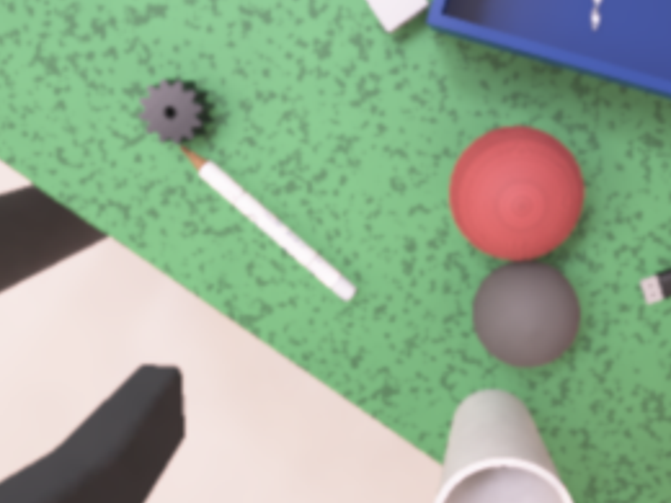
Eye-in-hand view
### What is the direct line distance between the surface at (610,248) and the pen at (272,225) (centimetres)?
18.6

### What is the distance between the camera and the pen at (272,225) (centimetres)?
40.4

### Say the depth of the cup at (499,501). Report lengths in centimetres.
39.1

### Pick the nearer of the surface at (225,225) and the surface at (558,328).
surface at (558,328)

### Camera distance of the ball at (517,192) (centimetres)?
32.3

